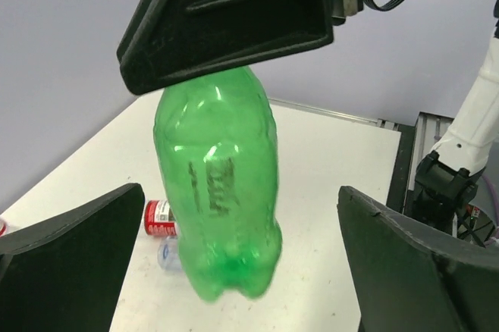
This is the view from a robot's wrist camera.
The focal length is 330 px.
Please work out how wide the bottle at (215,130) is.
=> 5.1 cm.
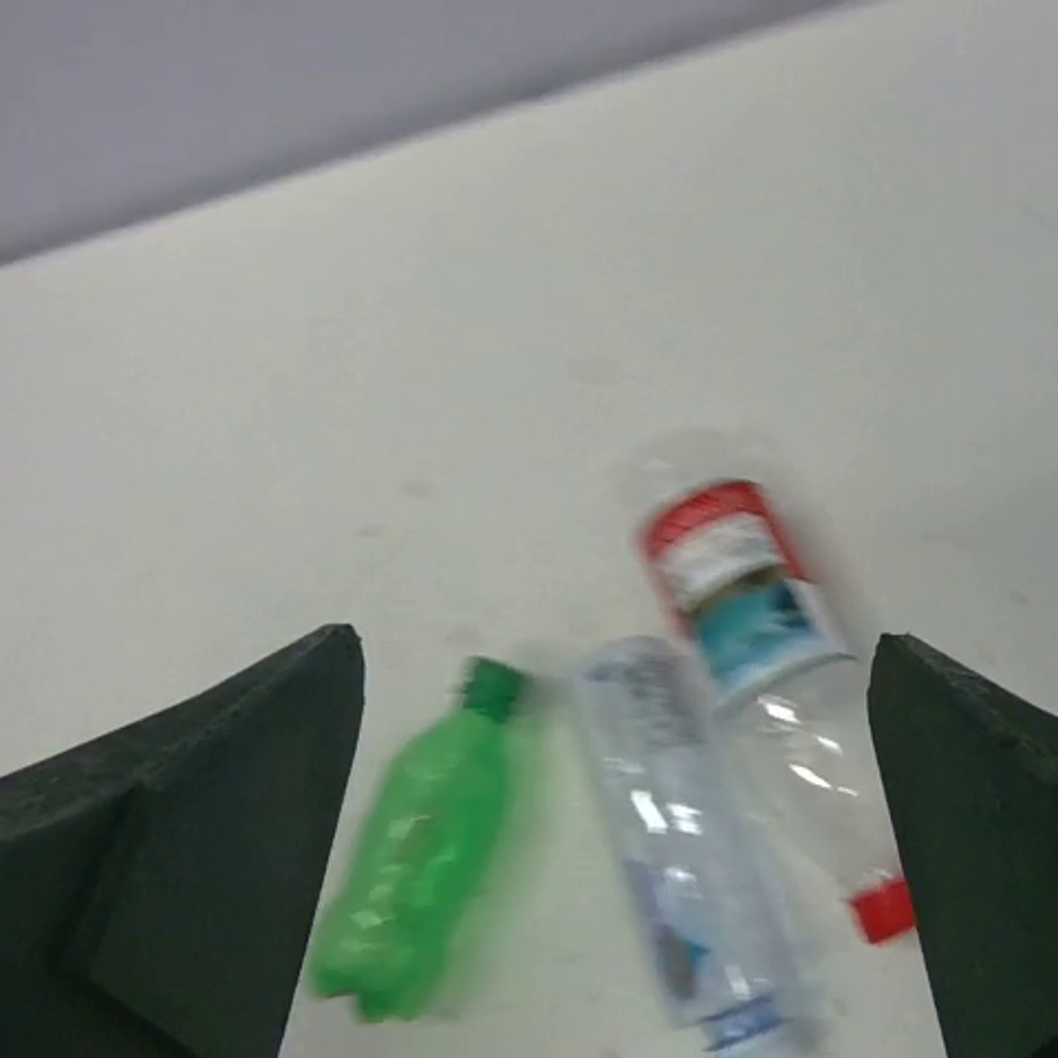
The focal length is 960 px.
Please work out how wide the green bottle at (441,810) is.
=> 5.6 cm.
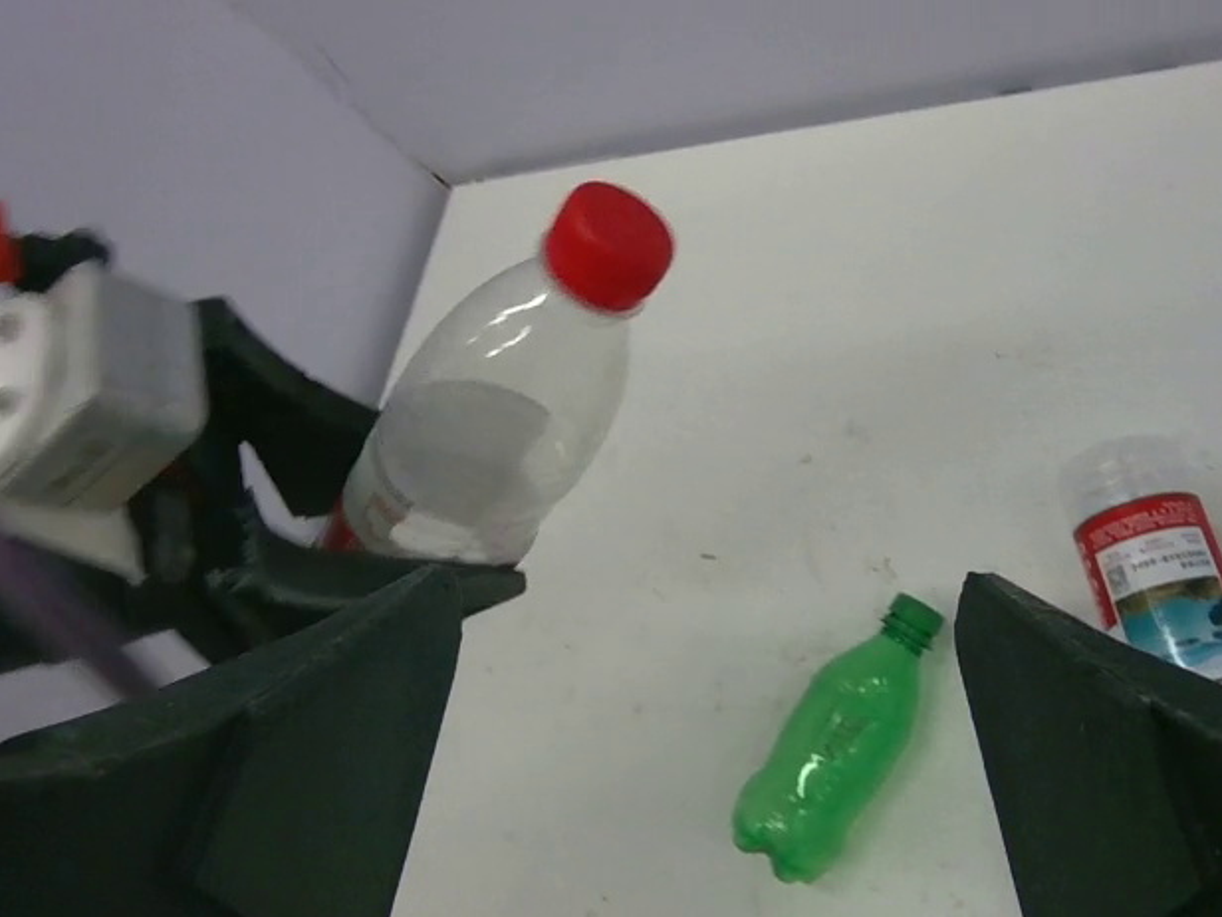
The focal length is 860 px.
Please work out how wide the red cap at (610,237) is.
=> 2.9 cm.
